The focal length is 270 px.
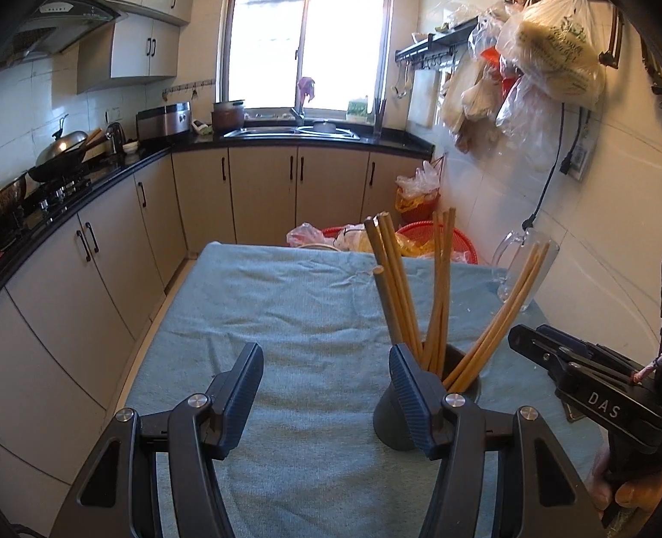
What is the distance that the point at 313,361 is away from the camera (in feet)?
1.036

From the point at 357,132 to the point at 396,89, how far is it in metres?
0.416

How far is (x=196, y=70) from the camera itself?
129.7 centimetres

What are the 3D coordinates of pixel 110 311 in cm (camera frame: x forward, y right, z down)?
(79.9, -91.1, 16.3)

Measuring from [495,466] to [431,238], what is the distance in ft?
2.725

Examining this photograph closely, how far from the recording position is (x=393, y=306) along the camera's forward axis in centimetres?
19.5

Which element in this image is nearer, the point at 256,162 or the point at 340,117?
the point at 256,162

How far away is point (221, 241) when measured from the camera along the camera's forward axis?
5.118 ft

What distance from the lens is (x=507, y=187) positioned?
68.9 centimetres

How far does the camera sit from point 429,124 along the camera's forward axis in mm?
1243

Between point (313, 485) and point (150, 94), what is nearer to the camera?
point (313, 485)

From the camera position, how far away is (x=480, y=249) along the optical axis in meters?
0.861

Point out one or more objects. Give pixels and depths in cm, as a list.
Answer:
- bare blue cloth [286, 302]: 39.5 cm

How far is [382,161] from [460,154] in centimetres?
43.7

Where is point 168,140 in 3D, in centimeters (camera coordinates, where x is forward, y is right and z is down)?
(113.6, -89.4, -72.4)

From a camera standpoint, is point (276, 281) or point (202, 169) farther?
point (202, 169)

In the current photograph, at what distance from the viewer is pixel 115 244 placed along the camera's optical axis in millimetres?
823

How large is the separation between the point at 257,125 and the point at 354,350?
1747 mm
